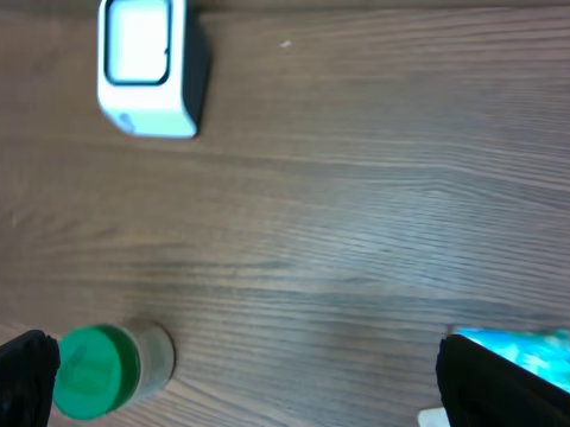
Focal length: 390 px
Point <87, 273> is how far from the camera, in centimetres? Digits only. 38.3
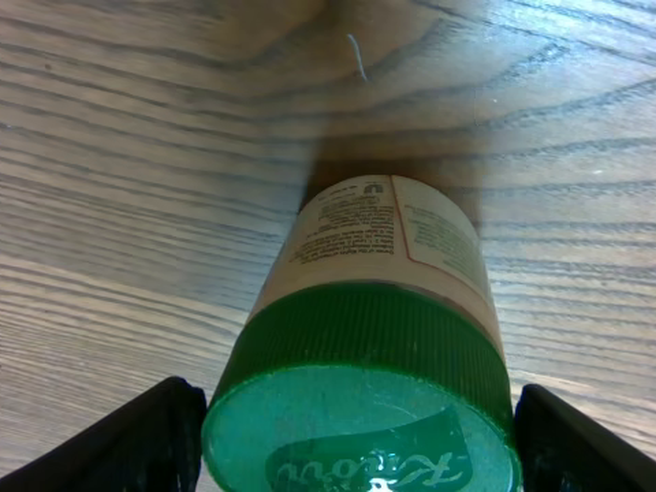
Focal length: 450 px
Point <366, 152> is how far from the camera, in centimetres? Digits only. 14.1
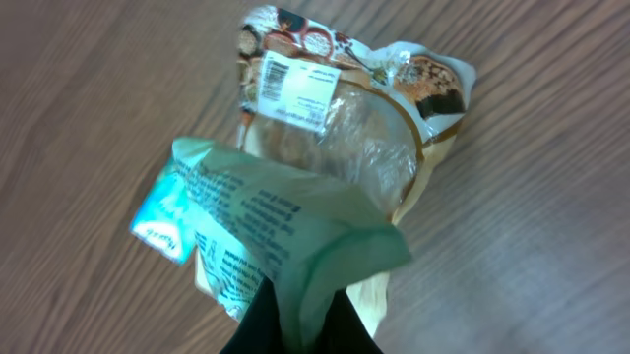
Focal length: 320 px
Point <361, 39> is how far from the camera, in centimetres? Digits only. 21.3
